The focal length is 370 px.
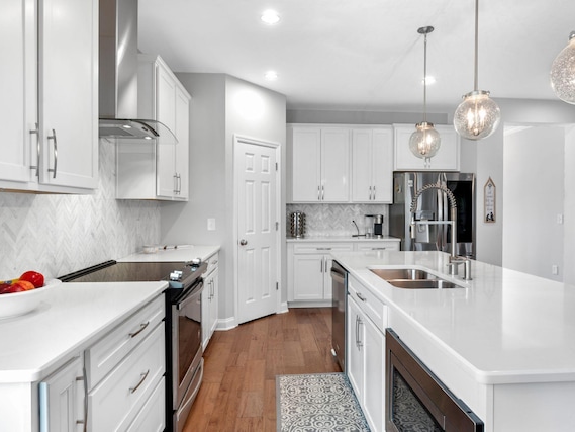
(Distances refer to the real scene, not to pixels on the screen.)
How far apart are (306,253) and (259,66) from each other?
229 cm

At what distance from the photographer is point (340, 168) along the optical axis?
16.1ft

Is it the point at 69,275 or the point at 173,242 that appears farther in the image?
the point at 173,242

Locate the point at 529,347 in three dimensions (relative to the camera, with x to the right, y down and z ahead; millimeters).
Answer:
(660, 359, 978)

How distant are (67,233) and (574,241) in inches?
218

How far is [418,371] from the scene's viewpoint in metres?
1.21

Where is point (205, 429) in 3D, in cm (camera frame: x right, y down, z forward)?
(-47, 123, 214)

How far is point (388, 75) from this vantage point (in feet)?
12.8

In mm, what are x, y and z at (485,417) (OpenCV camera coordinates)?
(477, 484, 865)

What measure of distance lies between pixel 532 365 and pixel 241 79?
3821mm

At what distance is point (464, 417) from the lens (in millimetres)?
913

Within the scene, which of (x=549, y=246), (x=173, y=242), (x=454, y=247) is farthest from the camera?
(x=549, y=246)

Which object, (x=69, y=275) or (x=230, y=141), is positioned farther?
(x=230, y=141)

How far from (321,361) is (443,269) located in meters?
1.37

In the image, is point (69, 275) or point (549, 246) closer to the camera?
point (69, 275)

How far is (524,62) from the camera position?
3.51 m

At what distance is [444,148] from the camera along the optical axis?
492cm

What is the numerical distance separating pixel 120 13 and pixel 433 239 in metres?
3.91

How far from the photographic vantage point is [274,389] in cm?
261

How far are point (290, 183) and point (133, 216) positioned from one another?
219 centimetres

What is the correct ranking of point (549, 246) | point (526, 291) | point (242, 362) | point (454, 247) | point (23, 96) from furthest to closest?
point (549, 246), point (242, 362), point (454, 247), point (526, 291), point (23, 96)

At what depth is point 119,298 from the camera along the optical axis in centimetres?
157

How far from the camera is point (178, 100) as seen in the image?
11.2 feet
